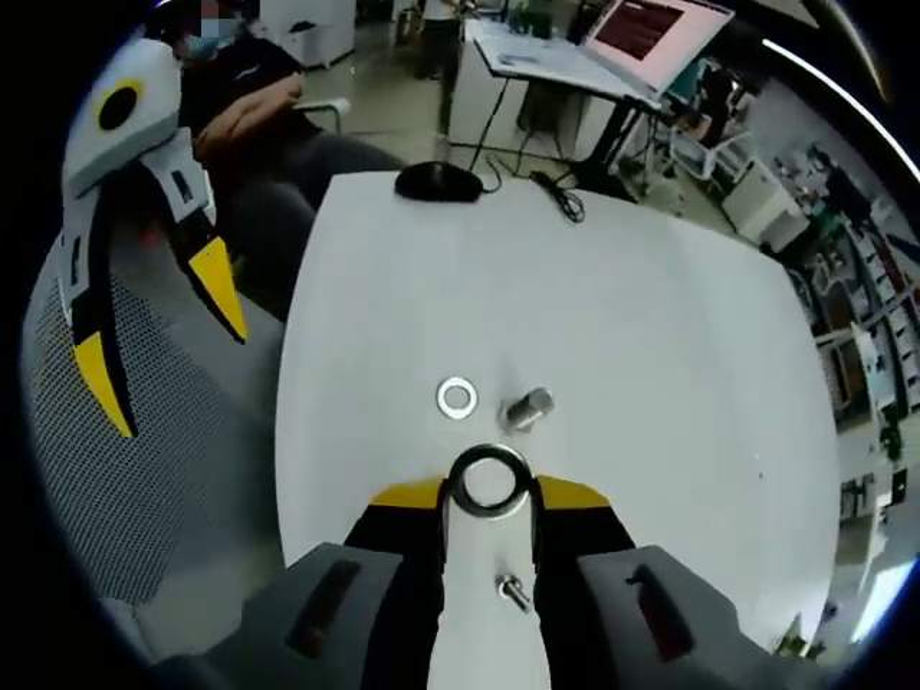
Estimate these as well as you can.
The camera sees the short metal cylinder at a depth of 0.204 metres.
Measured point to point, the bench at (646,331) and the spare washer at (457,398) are 0.241 metres apart.
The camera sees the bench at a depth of 0.333 metres.
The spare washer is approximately 0.037 metres in width.
